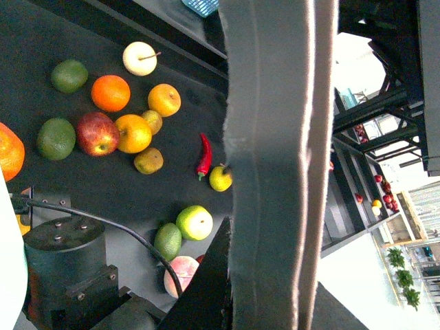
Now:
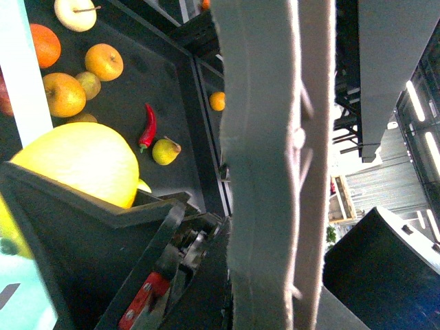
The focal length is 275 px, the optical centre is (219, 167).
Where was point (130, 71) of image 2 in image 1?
[187, 105]
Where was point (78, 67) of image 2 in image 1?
[143, 107]
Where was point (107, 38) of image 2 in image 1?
[166, 78]
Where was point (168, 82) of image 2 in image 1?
[219, 111]
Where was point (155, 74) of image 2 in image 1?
[208, 105]
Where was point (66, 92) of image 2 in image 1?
[136, 130]
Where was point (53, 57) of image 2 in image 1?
[124, 101]
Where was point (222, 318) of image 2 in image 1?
on the gripper
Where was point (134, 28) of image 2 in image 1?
[188, 66]
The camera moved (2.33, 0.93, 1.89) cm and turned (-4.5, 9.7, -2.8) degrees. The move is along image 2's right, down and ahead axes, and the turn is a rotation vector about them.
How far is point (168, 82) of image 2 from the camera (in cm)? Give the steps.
In image 1: (219, 111)
Lens distortion: small
Corrected for the turn = (219, 111) rotated by (4.5, -9.7, 2.8) degrees = (175, 86)
Disparity in x = 175 − 168 = 7 px, too small to triangulate
Depth by eye ≈ 91.4 cm
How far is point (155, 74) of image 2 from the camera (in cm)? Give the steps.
In image 1: (208, 105)
Lens distortion: small
Corrected for the turn = (208, 105) rotated by (4.5, -9.7, 2.8) degrees = (164, 79)
Disparity in x = 164 − 155 = 9 px, too small to triangulate
Depth by eye ≈ 86.3 cm
